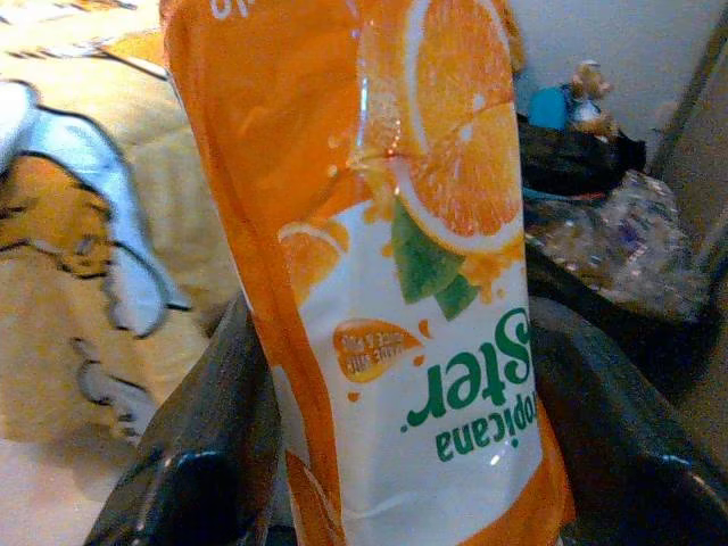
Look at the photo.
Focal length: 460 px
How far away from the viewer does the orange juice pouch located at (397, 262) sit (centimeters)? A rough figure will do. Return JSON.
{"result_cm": 6}

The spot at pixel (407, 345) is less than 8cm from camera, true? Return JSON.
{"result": true}

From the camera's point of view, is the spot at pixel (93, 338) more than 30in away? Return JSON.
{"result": false}

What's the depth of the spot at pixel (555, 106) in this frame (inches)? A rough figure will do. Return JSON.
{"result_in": 42}

